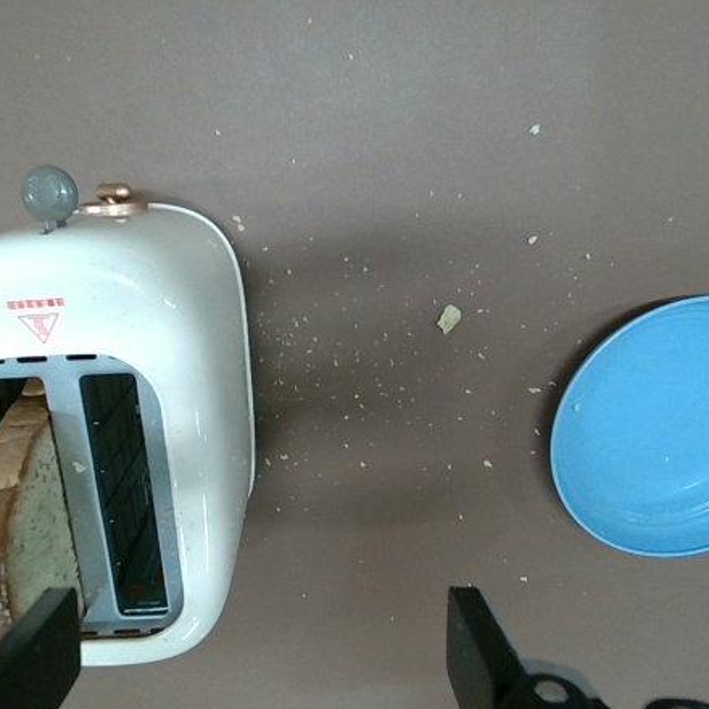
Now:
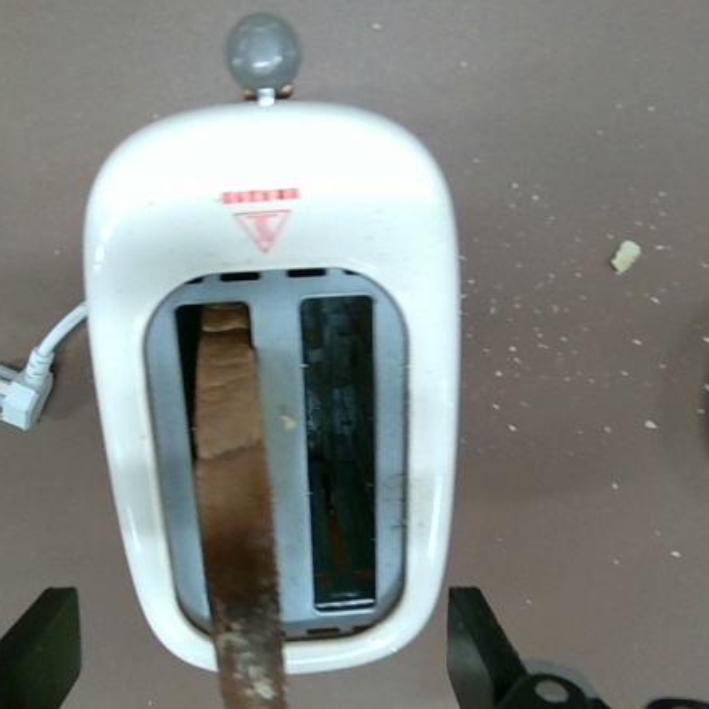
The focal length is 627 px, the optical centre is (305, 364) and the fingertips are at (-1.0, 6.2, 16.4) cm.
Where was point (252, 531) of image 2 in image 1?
out of view
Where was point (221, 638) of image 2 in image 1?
out of view
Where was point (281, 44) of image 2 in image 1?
[57, 189]
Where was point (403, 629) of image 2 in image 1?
[188, 632]
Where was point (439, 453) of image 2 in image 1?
[200, 493]
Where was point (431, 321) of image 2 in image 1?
[176, 394]
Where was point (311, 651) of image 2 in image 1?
[114, 647]
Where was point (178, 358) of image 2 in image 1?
out of view
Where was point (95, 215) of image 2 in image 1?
out of view
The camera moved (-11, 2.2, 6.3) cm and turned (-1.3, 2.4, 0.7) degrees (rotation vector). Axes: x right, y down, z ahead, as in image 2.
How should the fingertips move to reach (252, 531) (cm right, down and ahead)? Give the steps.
In image 1: out of view, so can't triangulate
Depth by eye ≈ 15.6 cm
Right of the camera = (x - centre x) × depth / focal length = (252 - 305) × 15.6 / 627 = -1.3 cm
Down from the camera = (y - centre y) × depth / focal length = (531 - 364) × 15.6 / 627 = 4.2 cm
Offset = (right, down, depth) - fingertips = (-1.3, 4.2, 15.6) - (-1.0, 6.2, 16.4) = (-0.3, -2.0, -0.8) cm
Between the fingers? no
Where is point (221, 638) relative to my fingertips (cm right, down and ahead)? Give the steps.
In image 1: out of view, so can't triangulate
Depth by eye ≈ 15.7 cm
Right of the camera = (x - centre x) × depth / focal length = (221 - 305) × 15.7 / 627 = -2.1 cm
Down from the camera = (y - centre y) × depth / focal length = (638 - 364) × 15.7 / 627 = 6.9 cm
Offset = (right, down, depth) - fingertips = (-2.1, 6.9, 15.7) - (-1.0, 6.2, 16.4) = (-1.1, 0.7, -0.7) cm
Between the fingers? yes
